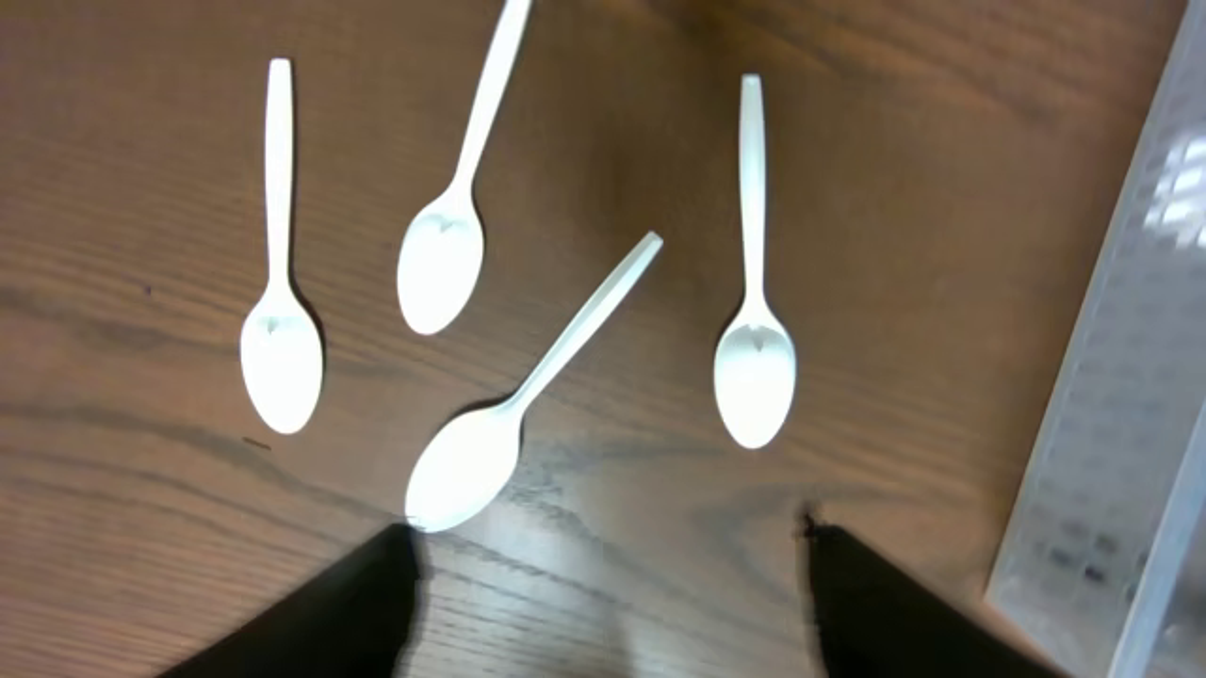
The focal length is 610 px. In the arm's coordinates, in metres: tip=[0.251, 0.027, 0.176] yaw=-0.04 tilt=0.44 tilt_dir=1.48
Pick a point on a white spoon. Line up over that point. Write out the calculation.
White spoon: at (277, 345)
Where the gripper would land: (594, 406)
Gap right in the picture ~ -0.145 m
Gap up in the picture ~ 0.026 m
Picture right, in the arm's axes = (cos(yaw), sin(yaw)) = (cos(-0.04), sin(-0.04)) = (0.999, -0.040)
Picture up, in the arm's axes = (-sin(yaw), cos(yaw)) = (0.040, 0.999)
Move = gap right * picture right + gap up * picture up = -0.145 * (0.999, -0.040) + 0.026 * (0.040, 0.999) = (-0.144, 0.032) m
Target = tip + move = (0.251, 0.027) + (-0.144, 0.032) = (0.107, 0.059) m
Distance to move = sqrt((-0.144)**2 + 0.032**2) = 0.148 m
Lined up already (within 0.02 m)? 0.148 >= 0.02, so no
